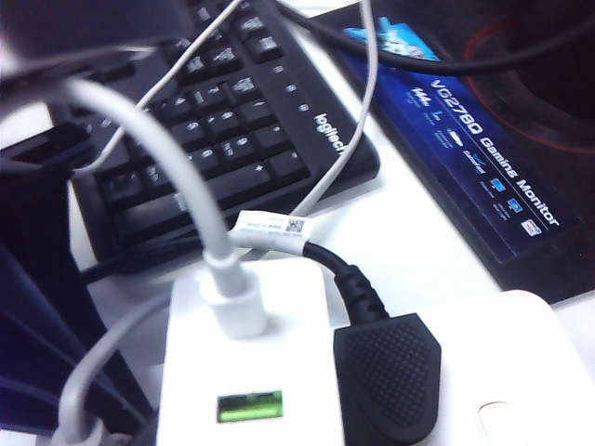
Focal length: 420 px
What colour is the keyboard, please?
Black
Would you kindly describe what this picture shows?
A cluttered white desk with a black Logitech keyboard, several cables, a white block with plugs in it, and a dark surface with a blue gaming monitor label.
What is the depth value of the spot at <471, 190>? A rough figure will do. Don't use digits.
Nine inches
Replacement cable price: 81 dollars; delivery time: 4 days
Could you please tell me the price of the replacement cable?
81 dollars
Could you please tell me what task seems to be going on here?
It may be handling plugs or cables at a power strip, though the exact task isn't clear.
